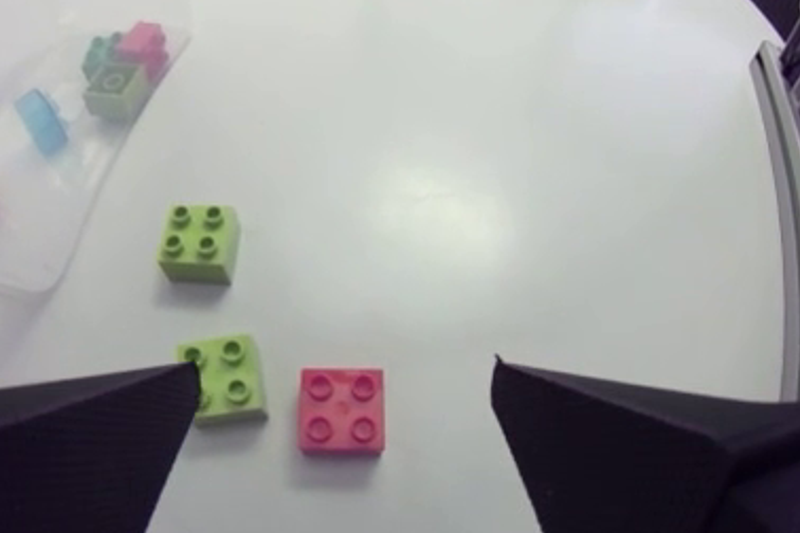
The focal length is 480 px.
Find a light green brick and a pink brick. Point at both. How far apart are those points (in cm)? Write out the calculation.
Light green brick: pixel (225, 356), depth ≈ 17.9 cm
Pink brick: pixel (337, 392), depth ≈ 17.5 cm
Difference across the image ≈ 4.5 cm
Depth difference = 17.9 − 17.5 = 0.4 cm
Total distance = √(difference across the image² + depth difference²) = √(4.5² + 0.4²) = 4.5 cm
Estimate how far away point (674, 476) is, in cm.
4.5
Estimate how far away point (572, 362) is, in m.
0.198
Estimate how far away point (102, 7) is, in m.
0.212
